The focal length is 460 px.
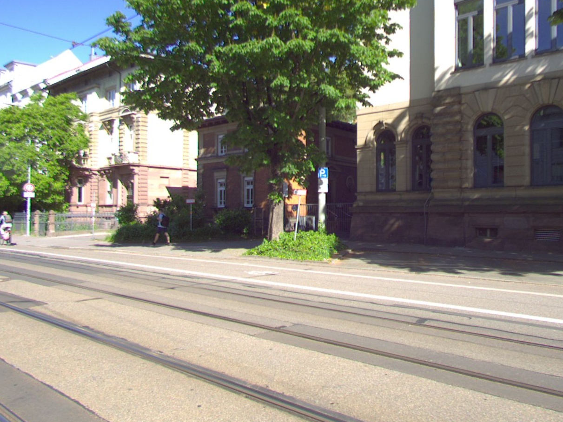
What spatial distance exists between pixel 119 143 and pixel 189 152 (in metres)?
5.21

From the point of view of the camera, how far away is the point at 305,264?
14.9 metres

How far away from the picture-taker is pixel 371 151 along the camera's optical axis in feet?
73.5

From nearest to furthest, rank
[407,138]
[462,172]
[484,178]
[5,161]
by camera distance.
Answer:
[462,172], [484,178], [407,138], [5,161]

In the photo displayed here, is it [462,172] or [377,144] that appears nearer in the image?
[462,172]

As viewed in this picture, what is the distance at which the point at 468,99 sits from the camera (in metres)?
18.1

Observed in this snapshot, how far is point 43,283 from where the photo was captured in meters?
10.4

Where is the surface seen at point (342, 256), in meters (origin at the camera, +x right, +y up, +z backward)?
(2.25, -1.60, -16.69)

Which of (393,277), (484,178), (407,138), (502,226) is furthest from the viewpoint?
(407,138)

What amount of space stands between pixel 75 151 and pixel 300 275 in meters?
30.0

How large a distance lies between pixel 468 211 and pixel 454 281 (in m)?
8.23

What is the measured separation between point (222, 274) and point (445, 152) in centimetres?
1128

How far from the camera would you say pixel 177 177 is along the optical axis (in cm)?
3804

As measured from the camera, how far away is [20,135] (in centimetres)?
3318

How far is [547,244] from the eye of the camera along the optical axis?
1573 centimetres

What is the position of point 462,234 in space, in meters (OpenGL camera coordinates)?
(7.26, -0.92, -17.91)

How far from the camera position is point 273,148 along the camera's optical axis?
57.0ft

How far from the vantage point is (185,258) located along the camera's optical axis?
17577 millimetres

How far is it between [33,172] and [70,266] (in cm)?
2332

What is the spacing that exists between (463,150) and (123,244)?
56.4 feet

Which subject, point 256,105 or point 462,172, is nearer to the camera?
point 462,172

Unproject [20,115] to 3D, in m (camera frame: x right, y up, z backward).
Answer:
(-17.71, 6.37, -33.78)

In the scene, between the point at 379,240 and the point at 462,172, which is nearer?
the point at 462,172
